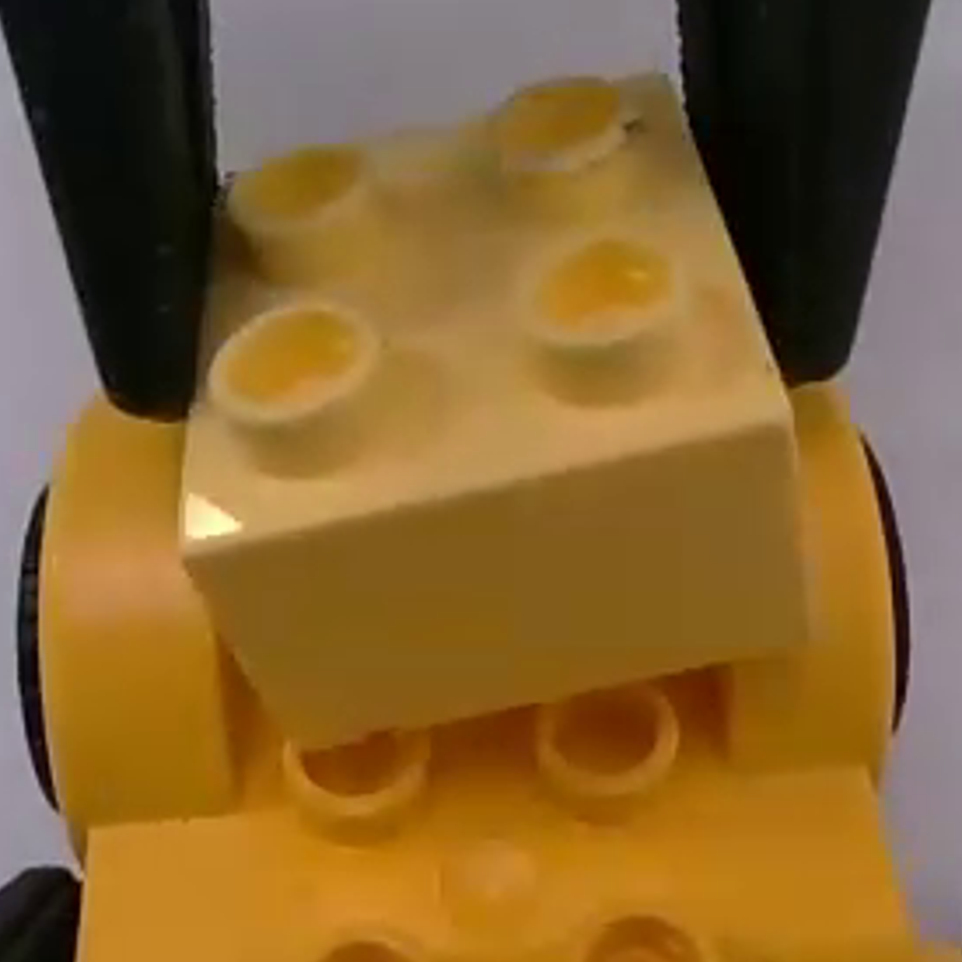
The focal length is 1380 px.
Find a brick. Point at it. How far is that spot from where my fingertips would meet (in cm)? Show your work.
Where the fingertips would meet: pixel (528, 942), depth: about 9.5 cm
Brick: pixel (487, 428), depth: about 7.5 cm
Forward = object depth - fingertip depth = 7.5 - 9.5 = -2.0 cm
Right of the fingertips: about -0.2 cm
Down from the fingertips: about -3.5 cm
Distance = sqrt(forward^2 + right^2 + down^2) = sqrt((-2.0)^2 + (-0.2)^2 + (-3.5)^2) = 4.0 cm
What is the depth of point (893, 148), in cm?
8.1
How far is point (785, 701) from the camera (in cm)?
9.0
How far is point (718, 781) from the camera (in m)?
0.09
